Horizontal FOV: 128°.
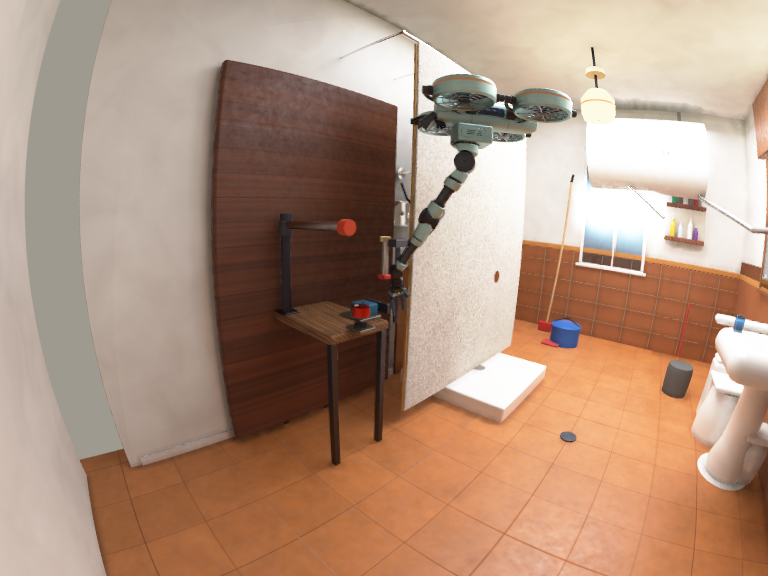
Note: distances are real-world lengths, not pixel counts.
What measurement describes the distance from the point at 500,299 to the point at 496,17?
238.9 cm

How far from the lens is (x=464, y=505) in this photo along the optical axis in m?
1.46

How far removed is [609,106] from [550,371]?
95.83 inches

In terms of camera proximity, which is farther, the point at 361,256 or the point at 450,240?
the point at 361,256

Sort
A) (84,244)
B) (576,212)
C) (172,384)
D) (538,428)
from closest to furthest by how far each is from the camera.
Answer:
(84,244) < (172,384) < (538,428) < (576,212)

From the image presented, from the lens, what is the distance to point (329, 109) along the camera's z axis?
1.95 meters

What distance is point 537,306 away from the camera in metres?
4.46

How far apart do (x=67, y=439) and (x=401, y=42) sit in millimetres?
3557

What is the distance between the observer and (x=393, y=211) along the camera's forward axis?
252.5cm

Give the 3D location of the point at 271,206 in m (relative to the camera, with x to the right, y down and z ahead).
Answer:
(-0.625, -0.453, 1.810)

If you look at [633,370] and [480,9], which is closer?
[480,9]

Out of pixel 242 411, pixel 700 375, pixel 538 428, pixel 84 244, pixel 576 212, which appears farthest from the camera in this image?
pixel 576 212

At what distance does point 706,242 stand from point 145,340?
5.25m

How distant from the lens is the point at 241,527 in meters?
1.23

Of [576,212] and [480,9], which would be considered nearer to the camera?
[480,9]

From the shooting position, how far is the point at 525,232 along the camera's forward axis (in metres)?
4.50

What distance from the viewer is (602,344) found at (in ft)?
11.99

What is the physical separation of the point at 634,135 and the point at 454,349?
305.6cm

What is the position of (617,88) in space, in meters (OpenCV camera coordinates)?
(2.540, -2.170, 2.703)

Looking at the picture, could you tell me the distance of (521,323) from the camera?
4516mm

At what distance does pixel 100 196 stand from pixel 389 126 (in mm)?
1940

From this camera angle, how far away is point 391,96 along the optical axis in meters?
2.41

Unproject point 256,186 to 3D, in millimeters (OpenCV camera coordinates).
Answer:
(-688, -547, 1719)
